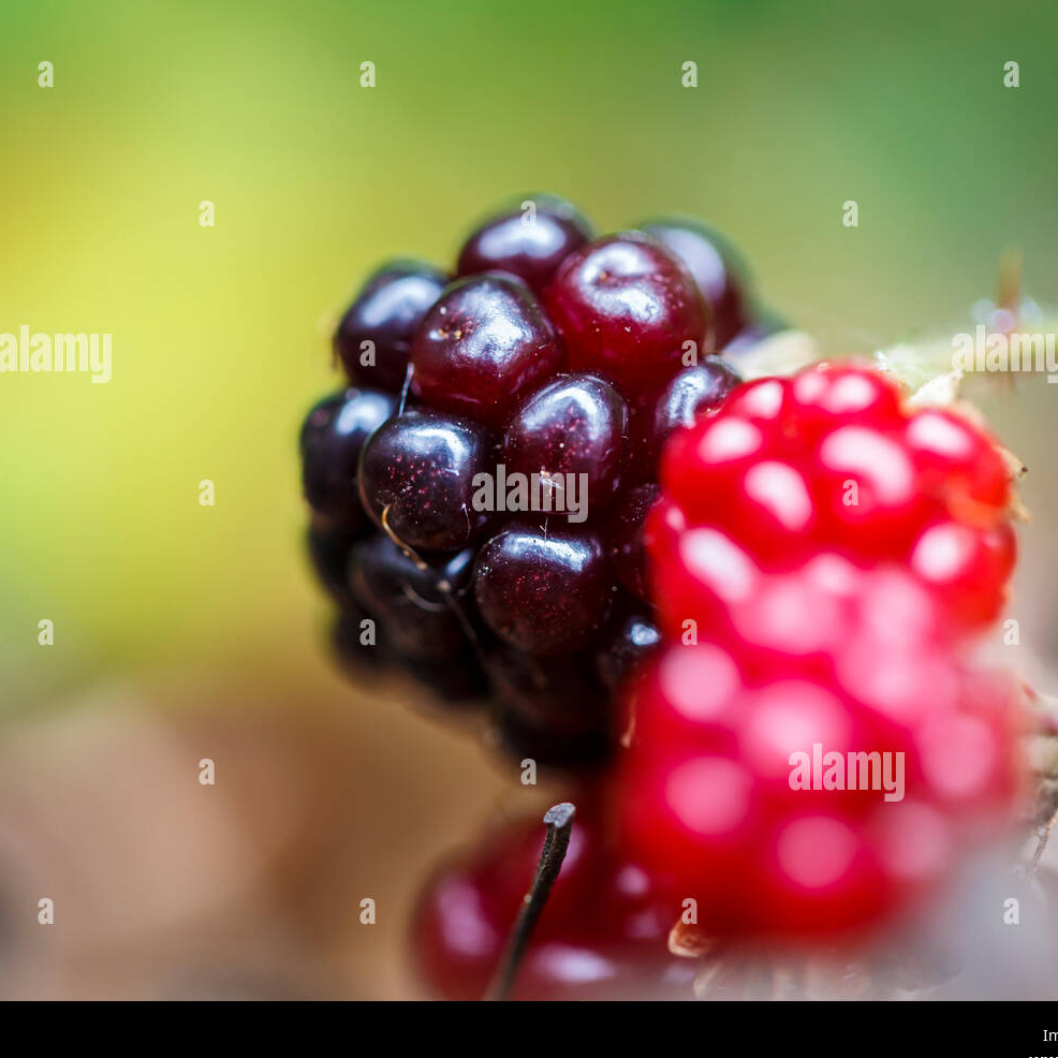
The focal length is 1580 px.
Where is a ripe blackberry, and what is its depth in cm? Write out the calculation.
Location: (514, 459)
Edge pixels: (451, 693), (576, 212)
Span in the image = √((576 - 451)² + (693 - 212)²) = 497 px
Physical span ≈ 1.6 cm
Depth = focal length · physical span / span in the image = 1580 · 1.6 / 497 = 5.1 cm
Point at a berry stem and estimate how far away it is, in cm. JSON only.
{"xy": [534, 897], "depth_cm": 5.0}
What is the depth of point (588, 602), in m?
0.052
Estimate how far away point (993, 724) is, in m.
0.044
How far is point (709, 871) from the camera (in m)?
0.044
